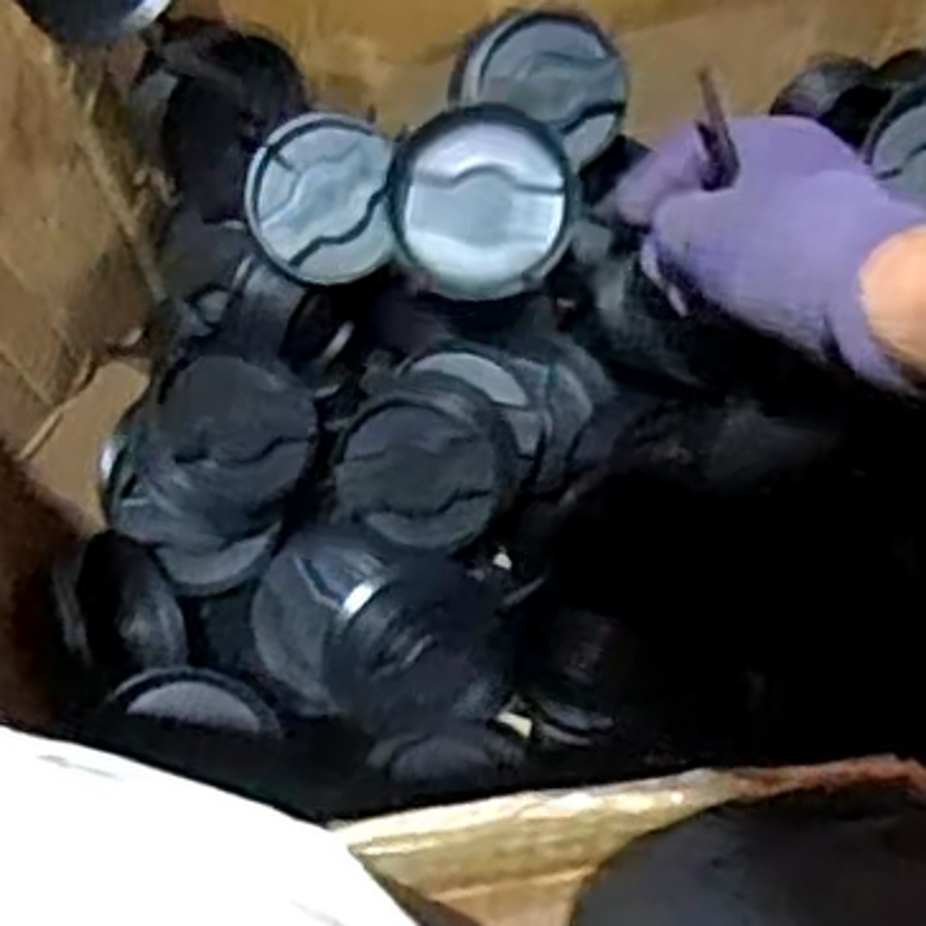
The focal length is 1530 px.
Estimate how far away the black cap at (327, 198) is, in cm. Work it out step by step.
Edges: (319, 111), (319, 286)
True size: about 7.4 cm
Size in pixels = 286 - 111 = 175 px
Distance from the camera = focal length * true size / size in pixels = 1530 * 7.4 / 175 = 64.7 cm
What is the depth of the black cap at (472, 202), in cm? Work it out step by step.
Edges: (482, 102), (482, 302)
True size: about 8.0 cm
Size in pixels = 302 - 102 = 200 px
Distance from the camera = focal length * true size / size in pixels = 1530 * 8.0 / 200 = 61.2 cm
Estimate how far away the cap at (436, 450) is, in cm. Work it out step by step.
Edges: (332, 468), (518, 468)
True size: about 7.7 cm
Size in pixels = 518 - 332 = 186 px
Distance from the camera = focal length * true size / size in pixels = 1530 * 7.7 / 186 = 63.3 cm
